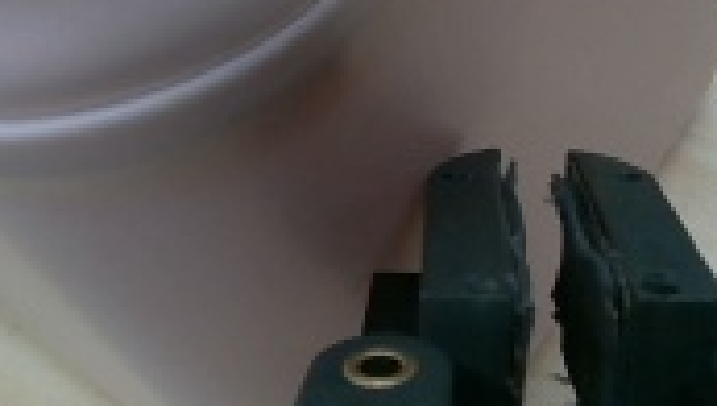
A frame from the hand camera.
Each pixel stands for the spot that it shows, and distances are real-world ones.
distance from the point at [652, 118] to the point at [184, 35] is roughly 134 millimeters
The z-distance from the camera to the point at [350, 312] is 97 millimeters.
The camera sees the point at [627, 225] at a depth of 87 millimeters.
In this photo, of the point at [652, 118] and the point at [184, 35], the one closer to the camera is the point at [184, 35].
Between the point at [640, 76] and the point at [399, 113], the nearer to the camera turns out to be the point at [399, 113].
In camera coordinates, the point at [217, 93] has a depth of 63 millimeters.
In the real scene, the point at [350, 312] and the point at [217, 93] are separated by 40 millimeters, point to point.
